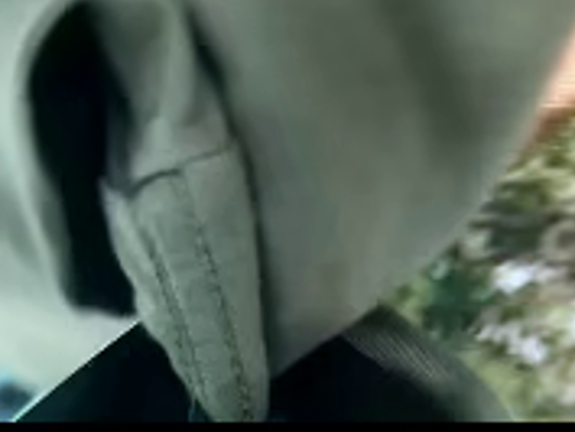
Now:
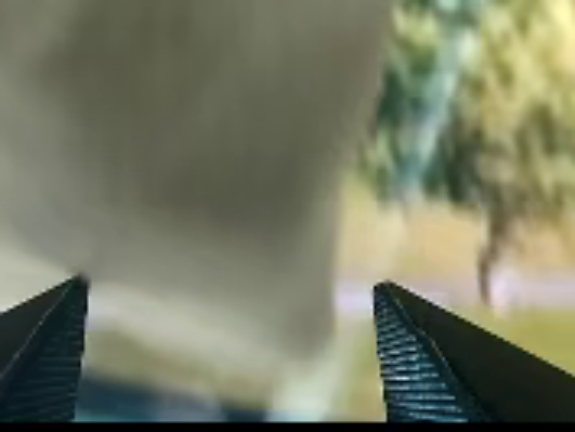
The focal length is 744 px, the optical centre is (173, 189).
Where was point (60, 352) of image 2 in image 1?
on the gripper
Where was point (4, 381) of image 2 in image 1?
on the gripper
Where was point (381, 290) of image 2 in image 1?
on the gripper
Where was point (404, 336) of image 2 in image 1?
on the gripper
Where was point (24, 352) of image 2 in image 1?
on the gripper
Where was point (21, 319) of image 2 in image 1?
on the gripper
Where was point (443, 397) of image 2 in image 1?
on the gripper
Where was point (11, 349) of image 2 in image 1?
on the gripper
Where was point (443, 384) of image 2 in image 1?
on the gripper
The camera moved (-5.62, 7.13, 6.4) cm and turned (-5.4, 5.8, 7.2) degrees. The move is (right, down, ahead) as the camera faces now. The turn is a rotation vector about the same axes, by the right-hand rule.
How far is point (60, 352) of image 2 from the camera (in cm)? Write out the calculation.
In image 1: it moves with the camera, so can't triangulate
Depth ≈ 14.8 cm
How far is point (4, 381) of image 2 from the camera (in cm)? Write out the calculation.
In image 1: it moves with the camera, so can't triangulate
Depth ≈ 11.9 cm
